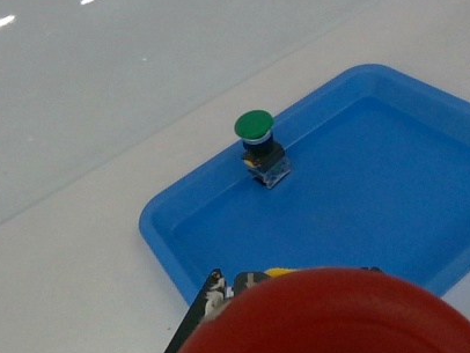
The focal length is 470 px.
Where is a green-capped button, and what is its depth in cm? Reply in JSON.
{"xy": [255, 124], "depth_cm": 43.8}
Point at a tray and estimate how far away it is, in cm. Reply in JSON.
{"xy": [411, 179], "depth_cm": 44.2}
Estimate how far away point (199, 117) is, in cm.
60.8
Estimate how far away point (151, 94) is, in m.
0.61
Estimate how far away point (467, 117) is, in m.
0.45
